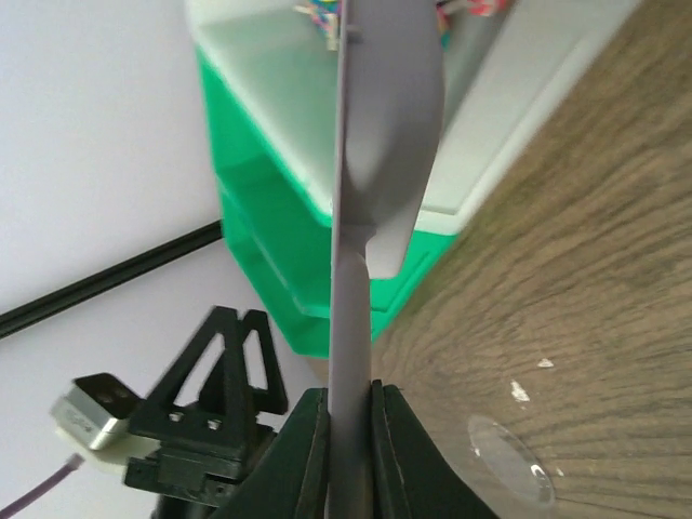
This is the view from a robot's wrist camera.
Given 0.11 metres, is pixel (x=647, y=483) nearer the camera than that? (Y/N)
N
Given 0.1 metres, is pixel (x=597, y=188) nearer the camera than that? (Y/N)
N
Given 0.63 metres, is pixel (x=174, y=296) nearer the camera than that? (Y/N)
N
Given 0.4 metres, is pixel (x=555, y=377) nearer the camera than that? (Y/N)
Y
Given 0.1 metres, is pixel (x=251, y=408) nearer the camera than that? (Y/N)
N
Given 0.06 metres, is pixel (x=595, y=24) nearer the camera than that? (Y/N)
N
